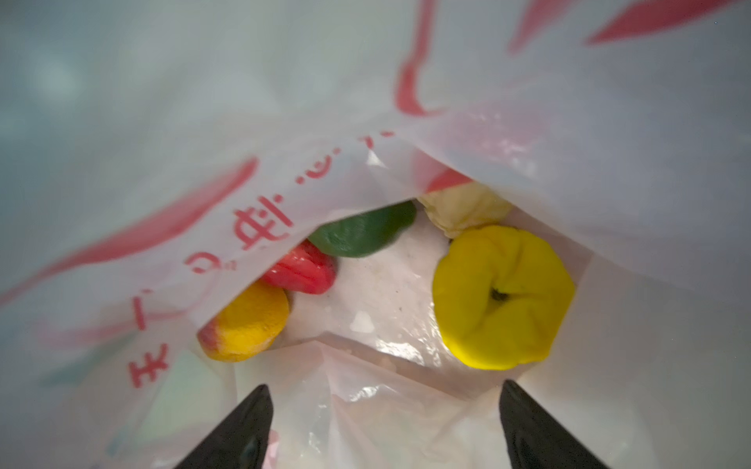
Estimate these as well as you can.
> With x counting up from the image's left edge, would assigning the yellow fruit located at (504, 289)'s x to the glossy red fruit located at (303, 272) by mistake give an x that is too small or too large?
Too large.
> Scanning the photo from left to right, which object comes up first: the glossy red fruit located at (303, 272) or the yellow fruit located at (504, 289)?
The glossy red fruit.
